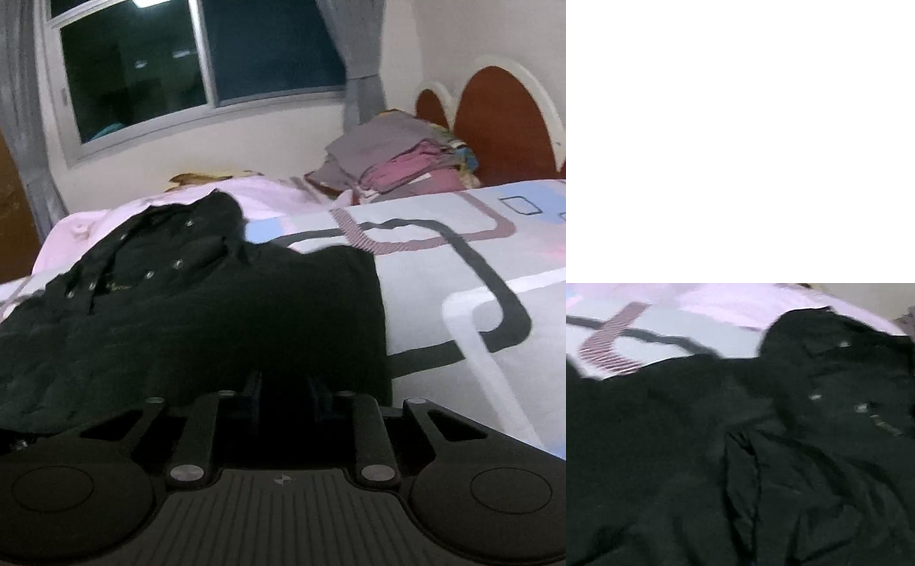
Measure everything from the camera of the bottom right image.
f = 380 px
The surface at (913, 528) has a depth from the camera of 20.2cm.
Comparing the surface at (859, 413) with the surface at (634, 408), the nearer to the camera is the surface at (634, 408).
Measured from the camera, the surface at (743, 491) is 19.8cm away.
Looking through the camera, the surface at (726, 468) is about 21.3cm away.
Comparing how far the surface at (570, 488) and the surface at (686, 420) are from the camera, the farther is the surface at (686, 420).
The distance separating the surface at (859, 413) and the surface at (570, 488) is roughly 23.2cm.
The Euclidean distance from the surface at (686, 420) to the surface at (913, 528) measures 16.0cm.
